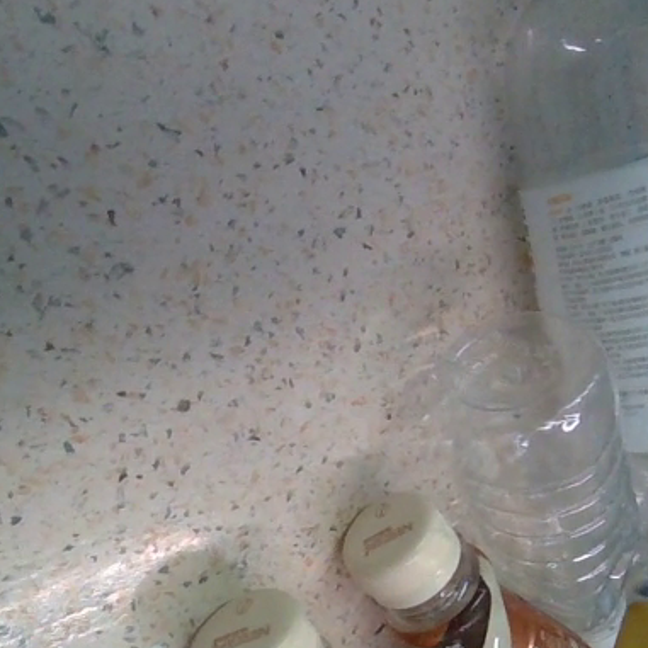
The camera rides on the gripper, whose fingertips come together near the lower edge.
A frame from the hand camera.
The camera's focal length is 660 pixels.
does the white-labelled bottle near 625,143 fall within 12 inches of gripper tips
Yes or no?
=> yes
